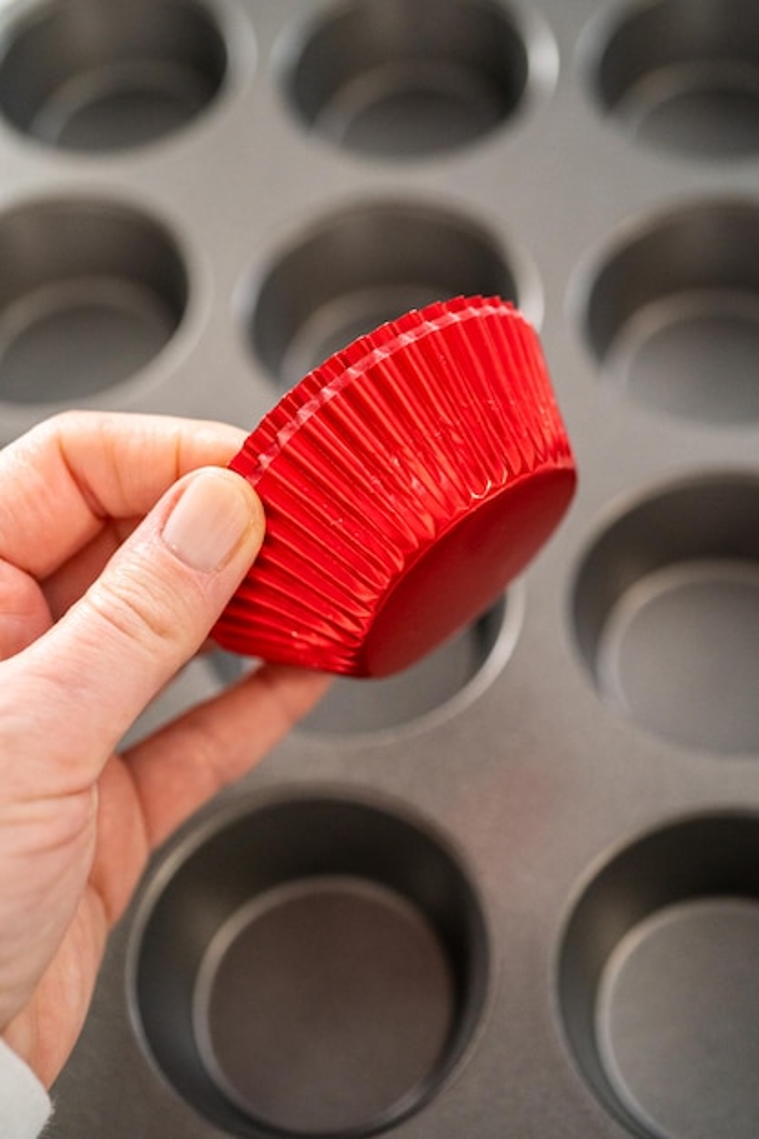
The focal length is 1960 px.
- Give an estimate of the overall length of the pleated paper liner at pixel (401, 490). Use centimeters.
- Around 6.6 cm long.
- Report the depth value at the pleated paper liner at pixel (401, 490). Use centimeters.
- Depth: 30.6 cm.
